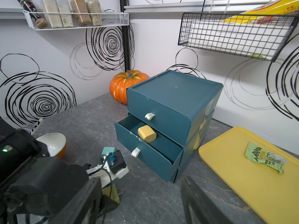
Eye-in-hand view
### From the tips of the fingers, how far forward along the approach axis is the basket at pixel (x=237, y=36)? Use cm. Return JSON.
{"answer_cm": 31.2}

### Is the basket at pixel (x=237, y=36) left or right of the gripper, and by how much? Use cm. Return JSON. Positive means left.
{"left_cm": -24.9}

